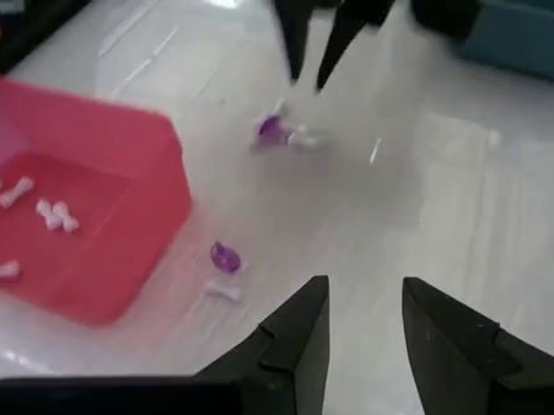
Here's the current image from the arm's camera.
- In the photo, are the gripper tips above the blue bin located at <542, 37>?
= no
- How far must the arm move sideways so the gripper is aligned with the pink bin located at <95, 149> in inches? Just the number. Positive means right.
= -7.1
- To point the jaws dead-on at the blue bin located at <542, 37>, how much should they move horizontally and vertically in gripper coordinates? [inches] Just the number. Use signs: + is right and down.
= (+6.3, -3.5)
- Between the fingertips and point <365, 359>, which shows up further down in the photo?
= point <365, 359>
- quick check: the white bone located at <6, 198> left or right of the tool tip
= left
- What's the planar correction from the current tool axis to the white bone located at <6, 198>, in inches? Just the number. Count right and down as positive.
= (-9.5, +0.9)
